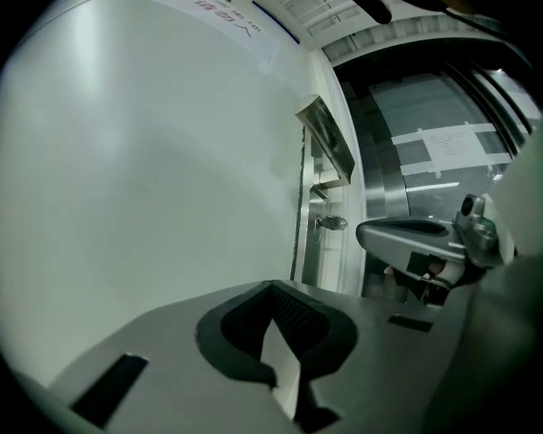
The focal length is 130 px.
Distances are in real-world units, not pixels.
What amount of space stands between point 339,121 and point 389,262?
1.171 ft

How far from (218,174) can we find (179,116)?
0.06 meters

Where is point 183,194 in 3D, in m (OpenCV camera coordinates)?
(-0.059, -0.015, 0.079)

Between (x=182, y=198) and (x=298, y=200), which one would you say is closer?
(x=182, y=198)

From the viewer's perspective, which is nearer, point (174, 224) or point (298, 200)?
point (174, 224)

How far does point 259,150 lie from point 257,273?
4.87 inches

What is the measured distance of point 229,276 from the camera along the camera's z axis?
100 millimetres

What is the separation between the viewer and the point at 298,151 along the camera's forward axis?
18.6 cm

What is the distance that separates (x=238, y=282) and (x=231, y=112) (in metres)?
0.16

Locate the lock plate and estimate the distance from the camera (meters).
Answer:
(323,181), 0.184 meters

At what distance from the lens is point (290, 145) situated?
171 millimetres

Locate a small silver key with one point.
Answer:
[330, 223]

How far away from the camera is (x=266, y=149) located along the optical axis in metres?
0.14

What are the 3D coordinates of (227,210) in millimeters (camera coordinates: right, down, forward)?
(-35, -5, 102)

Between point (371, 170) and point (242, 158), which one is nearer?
point (242, 158)

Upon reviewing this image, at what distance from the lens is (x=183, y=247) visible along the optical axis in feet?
0.25

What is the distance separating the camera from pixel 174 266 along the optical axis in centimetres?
7.1

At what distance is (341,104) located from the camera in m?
0.33

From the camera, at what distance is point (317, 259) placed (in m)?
0.19
